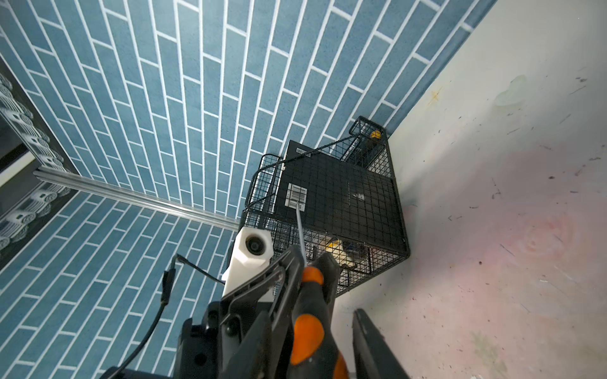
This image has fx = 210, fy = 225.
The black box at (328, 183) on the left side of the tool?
no
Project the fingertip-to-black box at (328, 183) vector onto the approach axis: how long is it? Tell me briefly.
25.5 cm in the pointing direction.
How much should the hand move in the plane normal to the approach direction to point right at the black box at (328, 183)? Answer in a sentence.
It's 3.6 cm to the right and 4.8 cm down.
